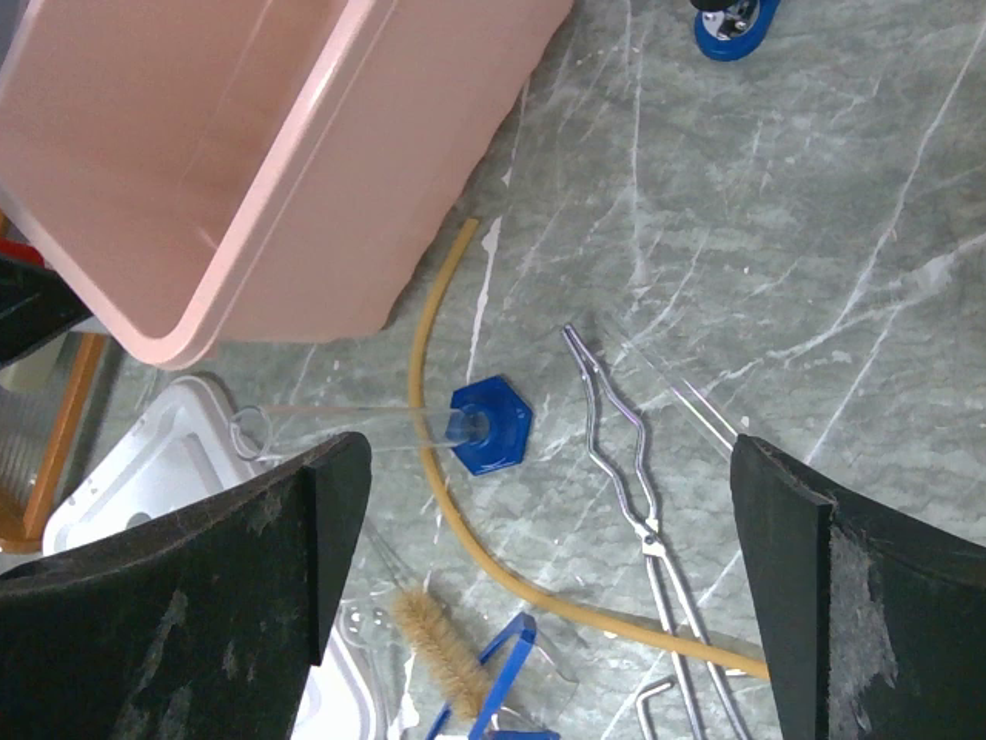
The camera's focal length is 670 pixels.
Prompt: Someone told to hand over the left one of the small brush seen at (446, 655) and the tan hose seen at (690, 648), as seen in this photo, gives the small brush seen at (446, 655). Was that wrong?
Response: no

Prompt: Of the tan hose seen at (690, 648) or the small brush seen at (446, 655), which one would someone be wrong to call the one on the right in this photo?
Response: the small brush

